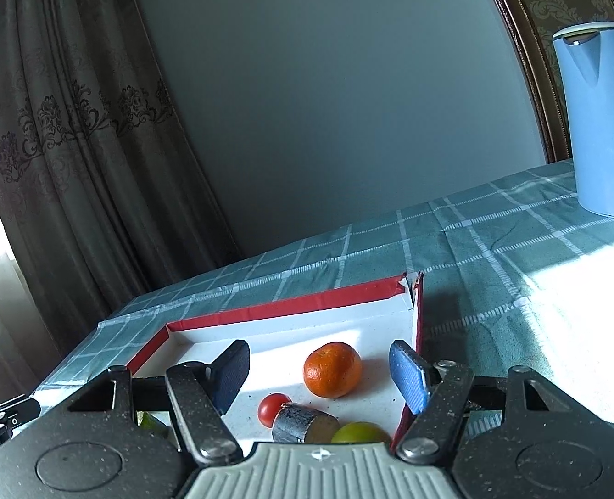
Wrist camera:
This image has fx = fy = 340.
The estimated depth of the chunk at <303, 423> from the camera is 0.184 meters.
Of the two, pixel <229, 212> and pixel <256, 344>, the farther is pixel <229, 212>.
Taking depth into account, the chunk at <303, 423> and pixel <571, 228> are 0.350 meters apart.
